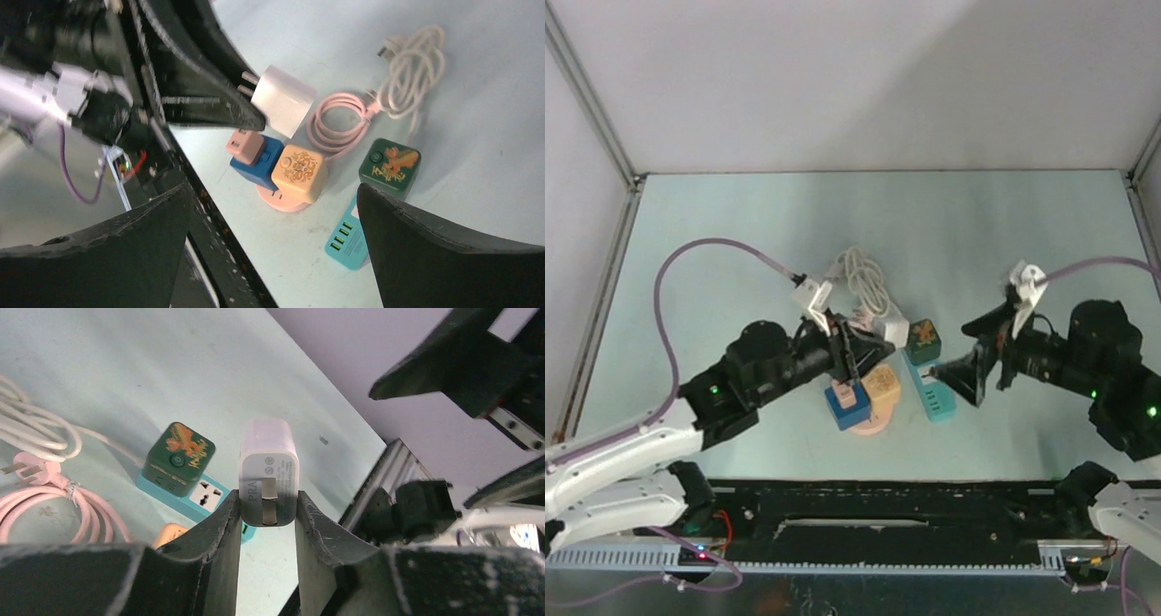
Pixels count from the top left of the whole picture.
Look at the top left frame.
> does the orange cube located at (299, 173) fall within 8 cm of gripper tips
No.
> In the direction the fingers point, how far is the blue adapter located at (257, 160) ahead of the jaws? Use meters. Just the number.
0.146
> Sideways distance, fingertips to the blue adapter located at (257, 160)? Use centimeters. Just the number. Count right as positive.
-2.2
